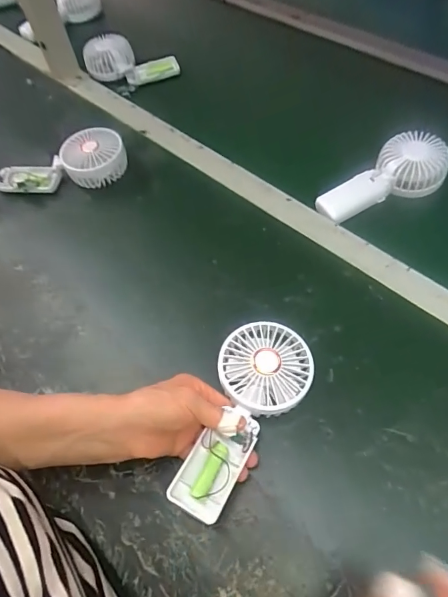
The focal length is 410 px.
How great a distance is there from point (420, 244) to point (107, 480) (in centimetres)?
58.8

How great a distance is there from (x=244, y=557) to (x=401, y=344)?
0.825 ft

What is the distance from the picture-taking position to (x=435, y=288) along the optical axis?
0.450 metres

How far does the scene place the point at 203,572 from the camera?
13.19 inches

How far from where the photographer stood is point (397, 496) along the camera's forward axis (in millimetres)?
351

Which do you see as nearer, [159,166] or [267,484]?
[267,484]

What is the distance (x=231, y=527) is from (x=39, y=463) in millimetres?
172

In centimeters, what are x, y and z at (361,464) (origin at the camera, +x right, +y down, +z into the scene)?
(12.5, 15.0, 36.8)

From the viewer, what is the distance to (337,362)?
0.420 meters

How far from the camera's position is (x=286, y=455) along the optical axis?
0.376m

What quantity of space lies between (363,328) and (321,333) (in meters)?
0.044

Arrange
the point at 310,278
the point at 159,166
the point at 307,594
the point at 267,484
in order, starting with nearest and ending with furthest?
the point at 307,594 < the point at 267,484 < the point at 310,278 < the point at 159,166

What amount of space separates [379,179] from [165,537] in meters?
0.481

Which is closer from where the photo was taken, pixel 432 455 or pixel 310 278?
pixel 432 455

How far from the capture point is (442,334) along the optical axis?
424 millimetres

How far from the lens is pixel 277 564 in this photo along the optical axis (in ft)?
1.095

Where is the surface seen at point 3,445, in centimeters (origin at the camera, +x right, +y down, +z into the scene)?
(-18.8, 12.5, 34.6)

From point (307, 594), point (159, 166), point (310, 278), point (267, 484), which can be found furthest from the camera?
point (159, 166)

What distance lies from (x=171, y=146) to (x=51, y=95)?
14.68 inches

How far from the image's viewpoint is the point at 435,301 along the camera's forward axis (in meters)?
0.444

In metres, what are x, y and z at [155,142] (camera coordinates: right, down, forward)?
(-0.109, -0.247, 0.644)

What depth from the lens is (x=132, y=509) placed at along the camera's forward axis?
0.364 m
